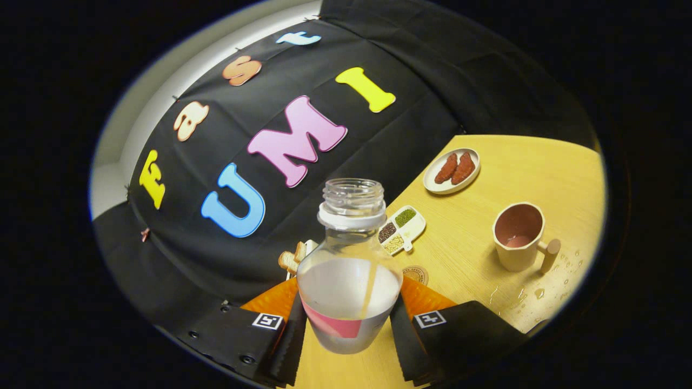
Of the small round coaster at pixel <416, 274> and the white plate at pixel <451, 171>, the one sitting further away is the white plate.
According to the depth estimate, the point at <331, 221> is 8.5cm from the camera.
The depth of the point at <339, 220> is 8.4cm.
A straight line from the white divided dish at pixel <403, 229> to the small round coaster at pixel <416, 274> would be 16.8cm long.
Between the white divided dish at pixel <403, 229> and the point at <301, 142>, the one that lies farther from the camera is the point at <301, 142>.
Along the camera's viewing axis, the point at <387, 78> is 65.5cm out.
